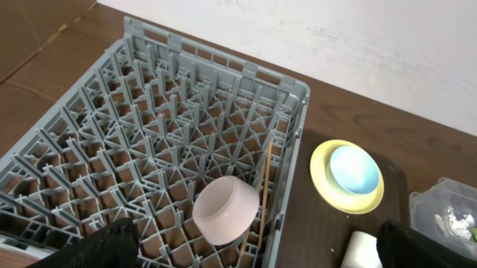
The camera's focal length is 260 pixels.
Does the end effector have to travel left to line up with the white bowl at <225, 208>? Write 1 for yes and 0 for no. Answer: 1
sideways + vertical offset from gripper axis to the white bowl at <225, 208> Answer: 43mm to the left, 192mm down
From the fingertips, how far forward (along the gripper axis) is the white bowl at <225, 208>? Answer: 239mm
